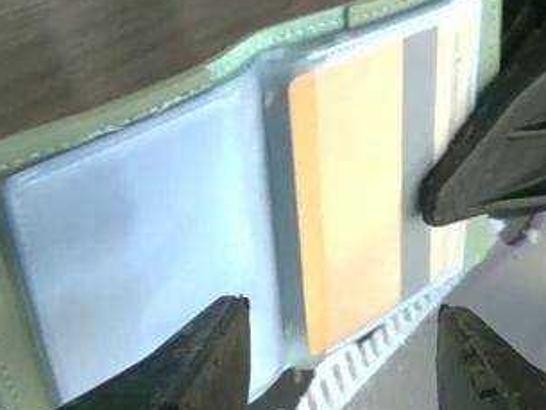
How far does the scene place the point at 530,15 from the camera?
0.236 metres

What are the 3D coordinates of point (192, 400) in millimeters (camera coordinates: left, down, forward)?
(10, 24, 95)

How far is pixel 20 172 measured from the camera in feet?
0.478

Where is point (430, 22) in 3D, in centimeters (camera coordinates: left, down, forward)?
(-4.0, -4.6, 19.4)

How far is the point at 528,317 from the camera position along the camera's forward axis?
55.2 cm

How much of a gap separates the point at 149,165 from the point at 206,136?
1.4 cm

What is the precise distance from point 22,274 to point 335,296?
3.57 inches

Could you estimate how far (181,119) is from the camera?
0.541 ft

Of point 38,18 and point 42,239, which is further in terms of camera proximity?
point 38,18

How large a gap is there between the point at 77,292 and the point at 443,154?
0.111 m

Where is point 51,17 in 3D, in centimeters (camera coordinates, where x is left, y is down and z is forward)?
(7.6, -6.5, 27.7)

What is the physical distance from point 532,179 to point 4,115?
0.578 feet

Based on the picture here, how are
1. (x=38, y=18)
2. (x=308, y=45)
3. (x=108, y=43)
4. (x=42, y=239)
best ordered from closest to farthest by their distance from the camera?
1. (x=42, y=239)
2. (x=308, y=45)
3. (x=38, y=18)
4. (x=108, y=43)

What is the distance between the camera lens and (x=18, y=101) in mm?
271

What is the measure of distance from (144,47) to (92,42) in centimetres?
2.3

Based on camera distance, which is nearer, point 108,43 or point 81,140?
point 81,140

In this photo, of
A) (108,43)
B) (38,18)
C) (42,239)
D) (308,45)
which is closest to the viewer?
(42,239)

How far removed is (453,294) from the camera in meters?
0.476

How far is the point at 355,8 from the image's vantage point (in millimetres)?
186

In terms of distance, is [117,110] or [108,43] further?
[108,43]

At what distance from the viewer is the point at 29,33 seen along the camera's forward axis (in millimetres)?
272

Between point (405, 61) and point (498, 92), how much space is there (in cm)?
4.4

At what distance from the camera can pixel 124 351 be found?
17.8 centimetres
